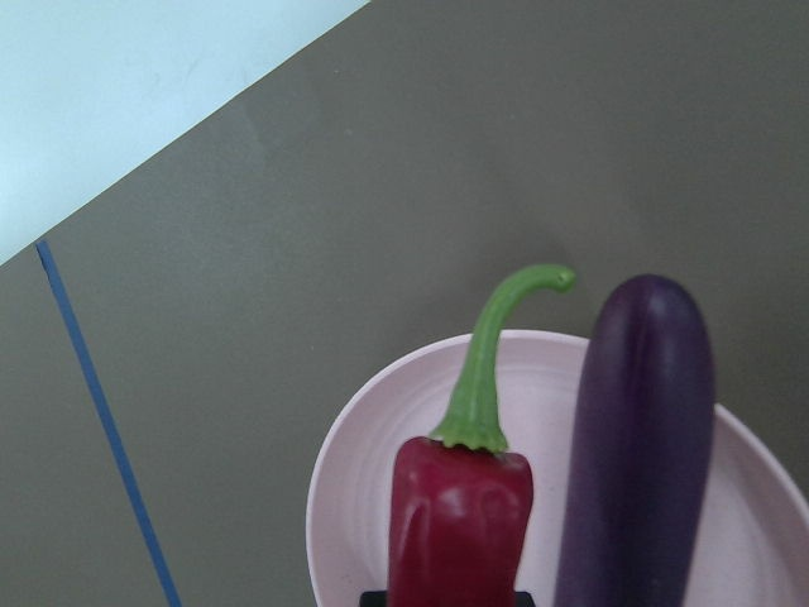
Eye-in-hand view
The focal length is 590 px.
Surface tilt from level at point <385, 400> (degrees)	41
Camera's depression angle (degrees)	65
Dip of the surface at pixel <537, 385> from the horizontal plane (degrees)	3
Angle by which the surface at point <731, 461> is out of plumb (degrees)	57
